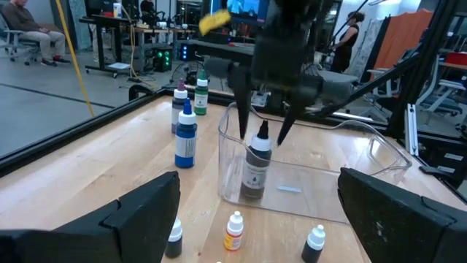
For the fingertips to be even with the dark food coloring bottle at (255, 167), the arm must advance 18.6 cm.
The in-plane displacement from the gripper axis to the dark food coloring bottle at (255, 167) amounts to 1.5 cm right and 9.6 cm down.
